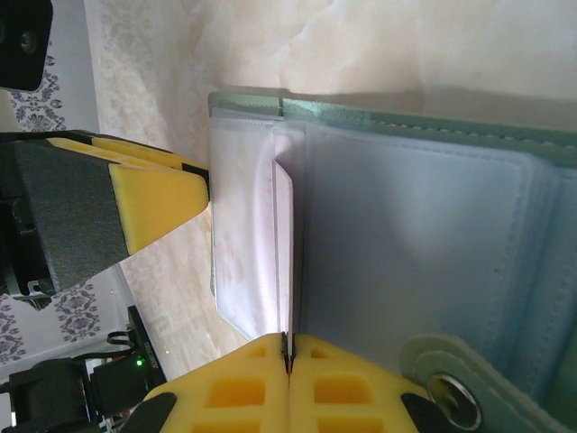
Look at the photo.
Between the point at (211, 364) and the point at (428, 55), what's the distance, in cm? 8.0 centimetres
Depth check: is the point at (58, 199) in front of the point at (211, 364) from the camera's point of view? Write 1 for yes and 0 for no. 0
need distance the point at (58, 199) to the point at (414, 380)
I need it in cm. 12.9 centimetres
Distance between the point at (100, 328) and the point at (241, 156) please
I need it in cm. 77.2 centimetres
